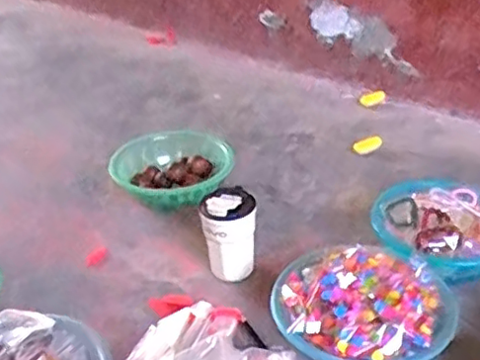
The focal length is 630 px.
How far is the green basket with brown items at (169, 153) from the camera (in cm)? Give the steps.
Endpoints: (107, 171), (235, 162)
Real size ~ 24.7 cm
Size in the image = sqrt((235 - 107)**2 + (171 - 162)**2) = 128 px
Distance from the camera = focal length * real size / size in the image = 630 * 24.7 / 128 = 121.6 cm
